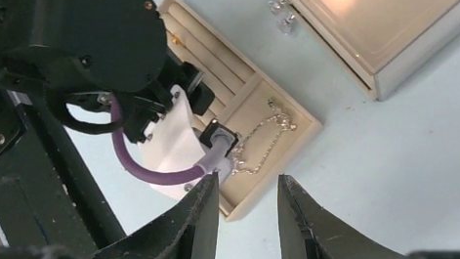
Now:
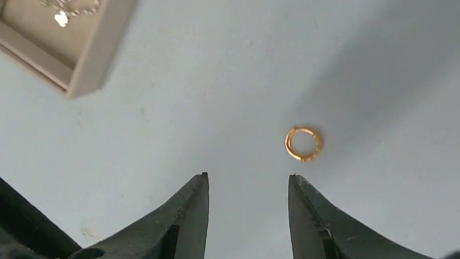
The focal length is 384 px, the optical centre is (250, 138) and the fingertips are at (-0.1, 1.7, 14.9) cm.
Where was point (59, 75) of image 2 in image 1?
[227, 210]
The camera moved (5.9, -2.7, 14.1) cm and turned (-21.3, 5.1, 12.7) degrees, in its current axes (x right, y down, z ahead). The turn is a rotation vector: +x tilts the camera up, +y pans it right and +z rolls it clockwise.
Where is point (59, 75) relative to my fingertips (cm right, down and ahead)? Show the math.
In image 1: (227, 210)
Lens distortion: small
Corrected for the turn = (227, 210) rotated by (21.3, -5.1, -12.7) degrees = (193, 74)
Disparity in x = 193 - 59 = 134 px
Pixels from centre = 193 - 250 = -57 px
Depth = (focal length * move right - pixels from centre * move ahead) / disparity = (384 * 5.9 - (-57) * 14.1) / 134 = (2265.6 - (-803.7)) / 134 = 3069.3 / 134 = 22.9 cm
Right of the camera ≈ -11.6 cm
Down from the camera ≈ -3.8 cm
Offset = (right, down, depth) - fingertips = (-11.6, -3.8, 22.9) - (-0.1, 1.7, 14.9) = (-11.5, -5.5, 8.0) cm
Between the fingers? no
